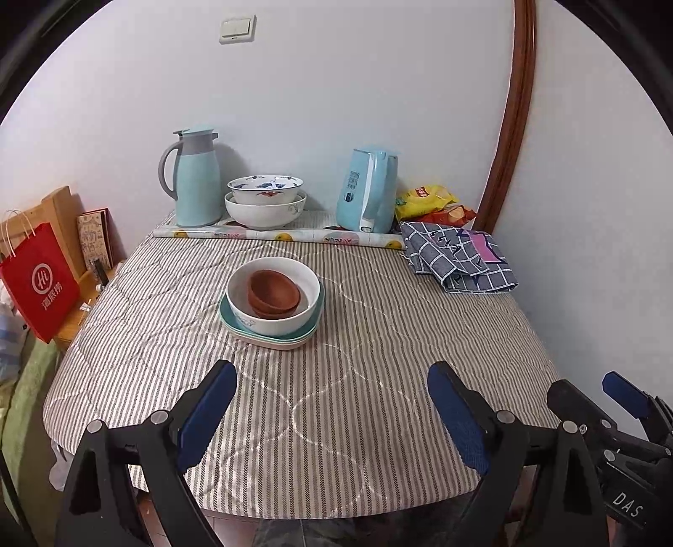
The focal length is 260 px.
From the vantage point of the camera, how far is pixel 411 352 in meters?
0.366

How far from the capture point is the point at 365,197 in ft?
1.789

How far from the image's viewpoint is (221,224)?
59.2cm

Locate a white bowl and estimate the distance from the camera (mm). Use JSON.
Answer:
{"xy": [273, 320], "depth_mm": 292}

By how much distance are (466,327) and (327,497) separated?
1.186 feet

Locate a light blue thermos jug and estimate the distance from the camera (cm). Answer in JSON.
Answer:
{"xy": [195, 177], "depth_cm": 49.0}

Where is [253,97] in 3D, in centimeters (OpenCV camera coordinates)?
(-19.8, -49.3, 49.2)

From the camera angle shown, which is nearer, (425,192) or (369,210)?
(369,210)

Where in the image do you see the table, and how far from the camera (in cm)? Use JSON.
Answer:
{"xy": [362, 337], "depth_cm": 37.9}

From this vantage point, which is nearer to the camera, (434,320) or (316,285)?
(316,285)

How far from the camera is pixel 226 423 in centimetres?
25.1

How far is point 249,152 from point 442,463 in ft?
2.487

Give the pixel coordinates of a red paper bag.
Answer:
(39, 282)

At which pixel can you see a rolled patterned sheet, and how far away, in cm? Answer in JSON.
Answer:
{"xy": [277, 234], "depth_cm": 53.9}

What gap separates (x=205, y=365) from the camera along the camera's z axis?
0.991ft

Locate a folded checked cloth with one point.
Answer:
(459, 261)

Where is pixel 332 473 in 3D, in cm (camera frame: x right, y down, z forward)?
(0.0, 19.2, 22.6)

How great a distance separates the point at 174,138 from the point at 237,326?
59.7 centimetres

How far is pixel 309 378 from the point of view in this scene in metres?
0.314

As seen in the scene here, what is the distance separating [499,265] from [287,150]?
608 mm

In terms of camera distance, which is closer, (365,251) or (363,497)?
(363,497)

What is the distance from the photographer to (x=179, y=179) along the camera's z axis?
1.581ft

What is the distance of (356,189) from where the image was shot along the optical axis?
55.2cm
